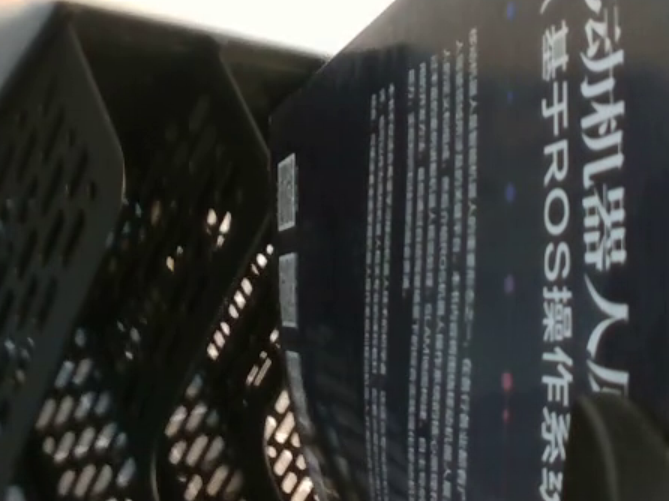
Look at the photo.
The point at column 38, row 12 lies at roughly 15.3 inches from the camera.
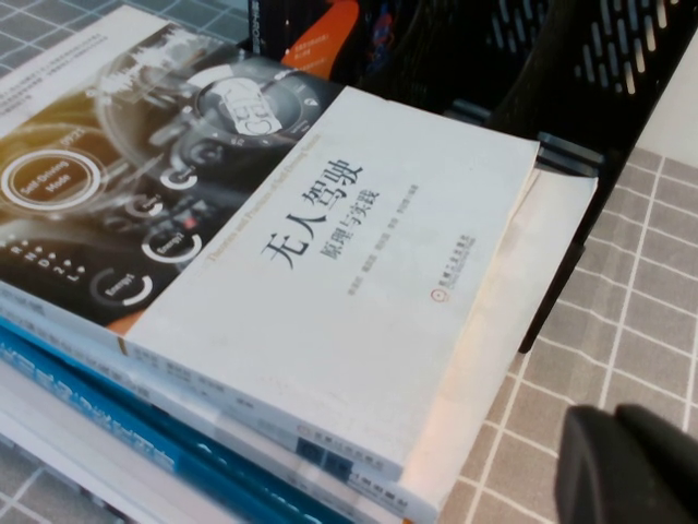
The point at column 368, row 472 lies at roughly 8.8 inches from the camera.
